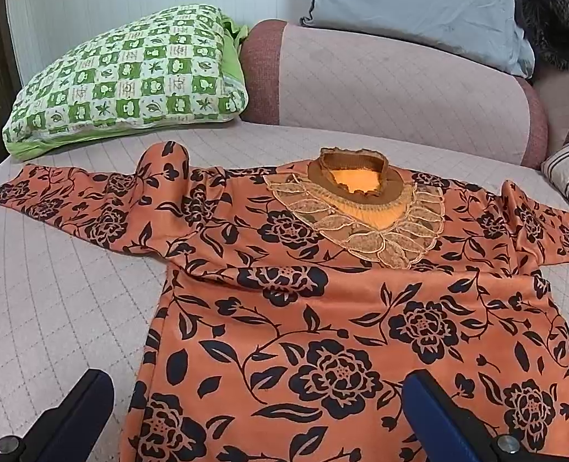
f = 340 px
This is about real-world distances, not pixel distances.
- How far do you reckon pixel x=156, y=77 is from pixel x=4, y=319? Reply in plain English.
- Going straight from pixel x=156, y=77 to pixel x=4, y=319 covers 19.4 inches.
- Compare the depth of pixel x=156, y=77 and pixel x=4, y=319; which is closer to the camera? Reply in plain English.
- Of pixel x=4, y=319 and pixel x=156, y=77, the one nearer the lens is pixel x=4, y=319.
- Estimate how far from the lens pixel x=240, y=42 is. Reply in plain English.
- The camera is separated from pixel x=240, y=42 by 30.0 inches.
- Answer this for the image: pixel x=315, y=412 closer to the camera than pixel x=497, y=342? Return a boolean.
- true
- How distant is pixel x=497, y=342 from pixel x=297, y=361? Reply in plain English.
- Between pixel x=297, y=361 and pixel x=497, y=342, the distance is 8.3 inches.
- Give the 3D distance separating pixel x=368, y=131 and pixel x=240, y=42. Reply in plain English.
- Pixel x=368, y=131 and pixel x=240, y=42 are 15.3 inches apart.
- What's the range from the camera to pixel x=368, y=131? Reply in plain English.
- The distance between the lens and pixel x=368, y=131 is 28.4 inches.
